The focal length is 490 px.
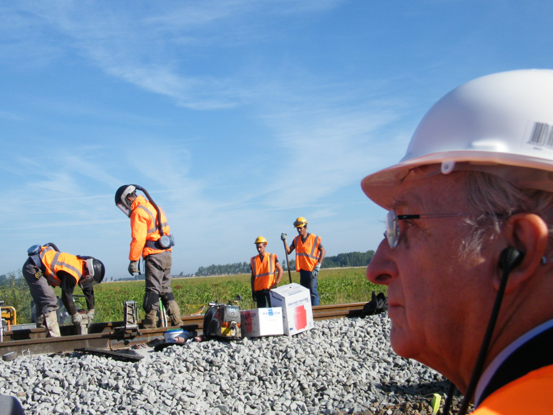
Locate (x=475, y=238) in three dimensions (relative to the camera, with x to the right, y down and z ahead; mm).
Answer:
(489, 76, 1190)

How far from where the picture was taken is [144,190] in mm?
9567

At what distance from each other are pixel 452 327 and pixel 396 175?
0.51 metres

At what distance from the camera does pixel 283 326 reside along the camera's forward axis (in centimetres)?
802

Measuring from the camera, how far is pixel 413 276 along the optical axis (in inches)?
50.8

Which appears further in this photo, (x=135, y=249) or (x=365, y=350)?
(x=135, y=249)

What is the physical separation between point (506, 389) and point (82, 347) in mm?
8562

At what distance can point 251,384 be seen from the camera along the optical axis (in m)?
6.04

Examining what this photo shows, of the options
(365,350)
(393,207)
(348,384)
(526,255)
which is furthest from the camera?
(365,350)

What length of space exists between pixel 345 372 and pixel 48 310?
6.32 m

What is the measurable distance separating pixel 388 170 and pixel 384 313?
8.39 metres

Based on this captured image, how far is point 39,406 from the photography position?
5420mm

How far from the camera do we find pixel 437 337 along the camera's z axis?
127 centimetres

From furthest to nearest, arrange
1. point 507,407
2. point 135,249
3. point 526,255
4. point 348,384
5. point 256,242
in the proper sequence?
1. point 256,242
2. point 135,249
3. point 348,384
4. point 526,255
5. point 507,407

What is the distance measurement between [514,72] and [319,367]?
5670 mm

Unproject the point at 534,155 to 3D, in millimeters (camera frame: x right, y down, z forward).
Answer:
(612, -122, 1141)

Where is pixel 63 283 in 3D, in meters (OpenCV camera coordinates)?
(-4.21, 1.51, 9.71)

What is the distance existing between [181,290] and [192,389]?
31.4 metres

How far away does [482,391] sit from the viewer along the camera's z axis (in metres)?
1.04

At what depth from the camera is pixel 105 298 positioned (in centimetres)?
3325

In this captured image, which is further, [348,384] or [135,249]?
[135,249]

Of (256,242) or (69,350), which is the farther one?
(256,242)

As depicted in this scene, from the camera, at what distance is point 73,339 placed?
8.27 metres
